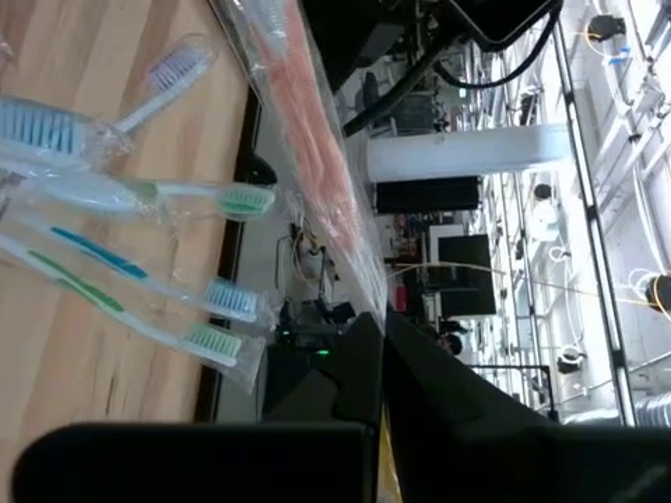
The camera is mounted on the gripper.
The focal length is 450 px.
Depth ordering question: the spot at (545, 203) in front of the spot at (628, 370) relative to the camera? No
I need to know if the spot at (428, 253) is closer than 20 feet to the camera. Yes
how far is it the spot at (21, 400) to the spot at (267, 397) Roughly 8.4 feet
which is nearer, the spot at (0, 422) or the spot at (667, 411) The spot at (0, 422)
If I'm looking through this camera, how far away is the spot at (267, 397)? Roughly 8.9 feet
